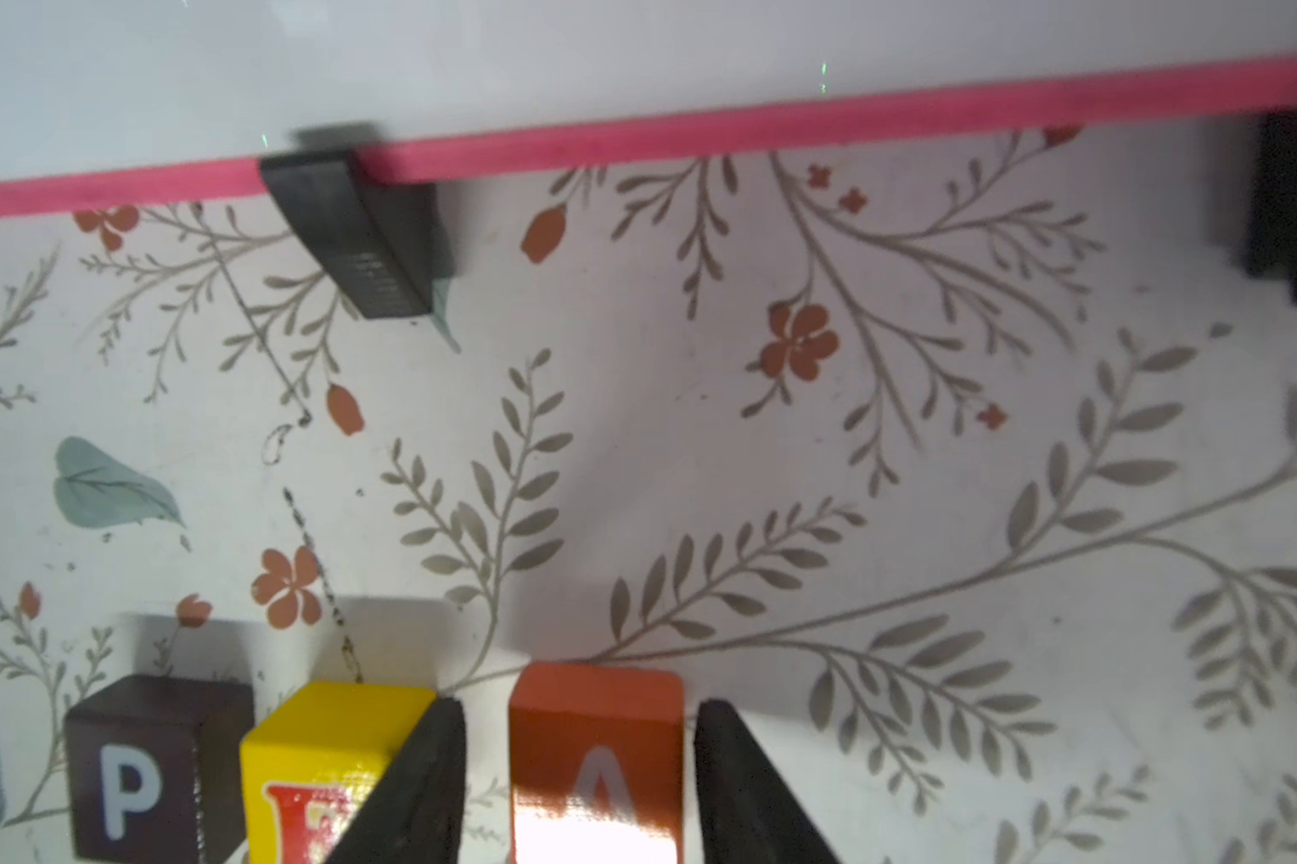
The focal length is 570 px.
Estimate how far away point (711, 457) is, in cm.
10.2
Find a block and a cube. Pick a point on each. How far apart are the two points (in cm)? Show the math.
Block: at (595, 724), depth: about 9.3 cm
Cube: at (317, 752), depth: about 9.7 cm
Gap in the image plane: about 4.7 cm
Depth gap = 9.7 - 9.3 = 0.4 cm
Straight-line distance = sqrt(gap in the image plane^2 + depth gap^2) = sqrt(4.7^2 + 0.4^2) = 4.7 cm
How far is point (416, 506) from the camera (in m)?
0.112
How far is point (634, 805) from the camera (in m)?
0.093
